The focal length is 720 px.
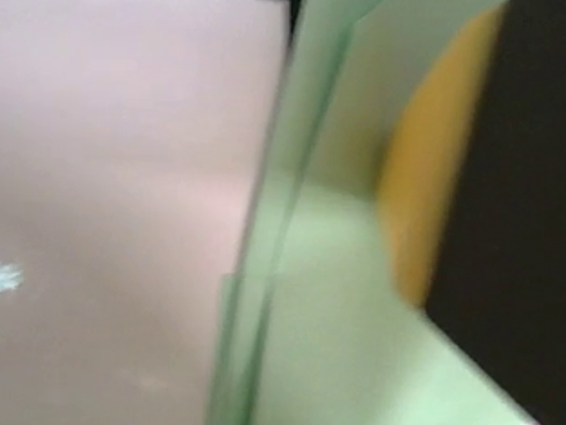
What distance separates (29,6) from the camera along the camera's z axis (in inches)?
3.44

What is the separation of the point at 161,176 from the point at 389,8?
51mm

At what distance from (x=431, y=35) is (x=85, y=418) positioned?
3.33 inches

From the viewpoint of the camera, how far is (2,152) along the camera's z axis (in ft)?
0.28

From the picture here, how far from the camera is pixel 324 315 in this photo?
0.364 feet

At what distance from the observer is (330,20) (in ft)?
0.37

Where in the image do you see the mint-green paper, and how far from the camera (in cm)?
[335,396], 11.2 cm

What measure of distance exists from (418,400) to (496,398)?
2.3cm

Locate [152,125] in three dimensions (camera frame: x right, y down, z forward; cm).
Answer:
(-1.6, -1.1, 9.6)

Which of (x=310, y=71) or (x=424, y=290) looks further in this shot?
(x=310, y=71)

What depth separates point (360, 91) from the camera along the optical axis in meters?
0.12

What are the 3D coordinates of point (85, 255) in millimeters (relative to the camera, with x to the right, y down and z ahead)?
(-24, 5, 90)

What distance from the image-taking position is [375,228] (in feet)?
0.39

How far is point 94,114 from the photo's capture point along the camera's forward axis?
0.09 m

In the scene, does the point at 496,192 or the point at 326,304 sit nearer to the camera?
the point at 496,192

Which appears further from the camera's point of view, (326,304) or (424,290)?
(326,304)

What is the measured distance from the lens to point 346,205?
0.11 metres

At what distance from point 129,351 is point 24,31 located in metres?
0.04
